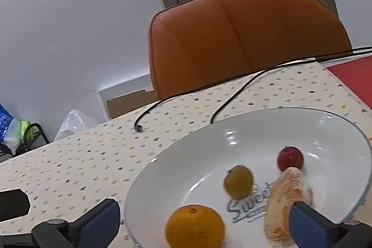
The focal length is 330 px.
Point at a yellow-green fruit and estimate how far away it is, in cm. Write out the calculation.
Location: (238, 181)
Edge pixels: (226, 193), (252, 172)
Apparent size = √((252 − 226)² + (193 − 172)²) = 33 px
Actual size ≈ 2.9 cm
Depth = focal length × actual size / apparent size = 330 × 2.9 / 33 = 29.0 cm
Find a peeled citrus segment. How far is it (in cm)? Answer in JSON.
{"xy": [281, 201], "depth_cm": 24.0}
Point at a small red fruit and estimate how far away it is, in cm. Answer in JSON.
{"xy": [290, 158], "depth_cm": 28.6}
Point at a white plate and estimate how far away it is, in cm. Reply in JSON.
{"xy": [325, 143], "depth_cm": 28.7}
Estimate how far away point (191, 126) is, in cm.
46.9
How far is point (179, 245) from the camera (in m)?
0.223
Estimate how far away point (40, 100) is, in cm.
186.1
